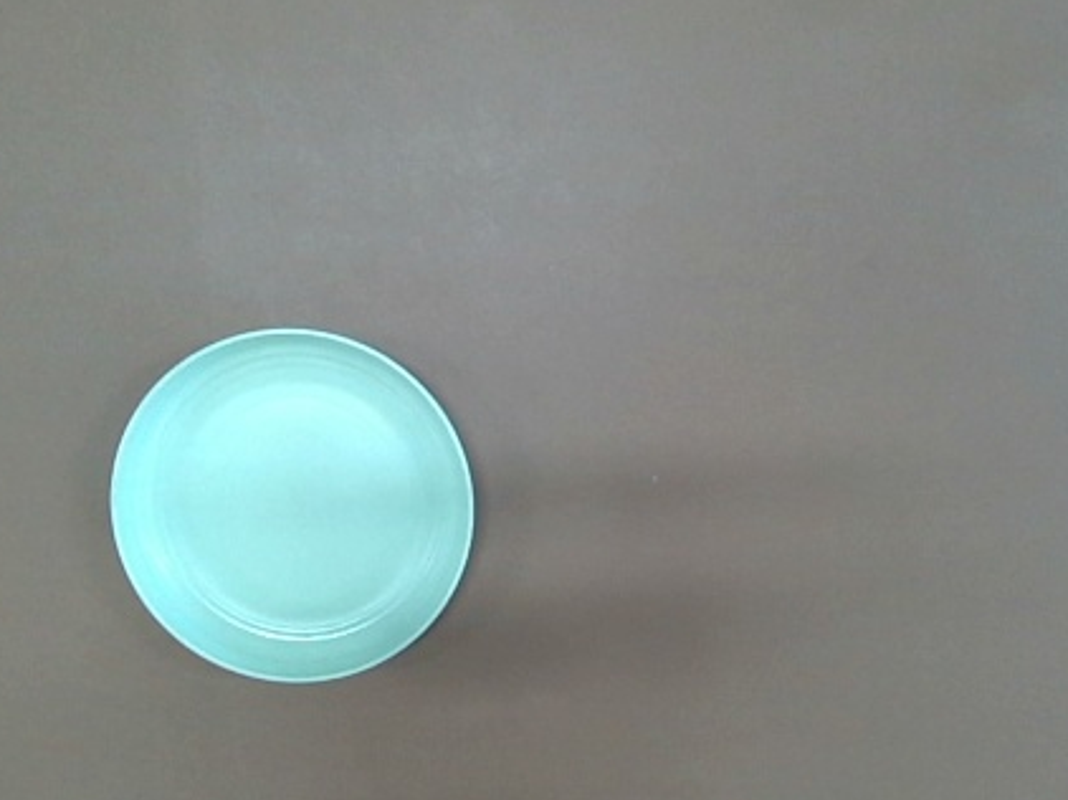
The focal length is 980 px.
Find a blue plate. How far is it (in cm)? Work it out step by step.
Pixel: (289, 477)
Opposite edges: (112, 506), (471, 506)
Apparent span = 471 - 112 = 359 px
Real span ≈ 19.7 cm
Distance from the camera = focal length × real span / apparent span = 980 × 19.7 / 359 = 53.8 cm
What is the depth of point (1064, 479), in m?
0.565
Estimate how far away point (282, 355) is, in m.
0.536
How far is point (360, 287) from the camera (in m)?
0.541
